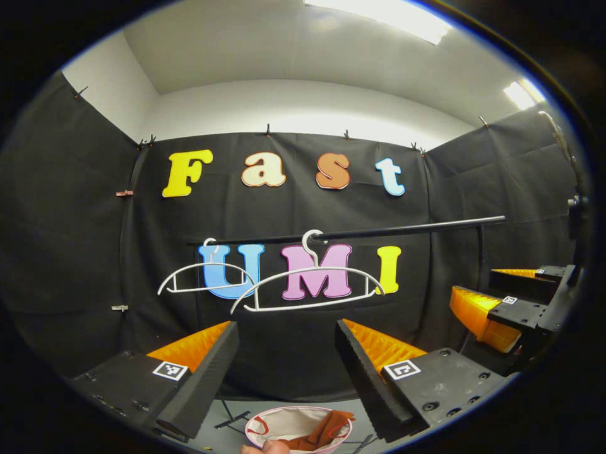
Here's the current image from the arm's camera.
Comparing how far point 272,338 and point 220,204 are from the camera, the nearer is point 272,338.
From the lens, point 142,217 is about 0.861 meters away.
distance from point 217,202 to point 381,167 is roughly 0.986 meters
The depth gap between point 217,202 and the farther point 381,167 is 0.158 meters.
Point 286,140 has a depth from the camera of 1.110 meters.
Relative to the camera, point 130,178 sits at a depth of 0.866 meters.
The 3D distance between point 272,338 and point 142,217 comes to 1.020 meters.
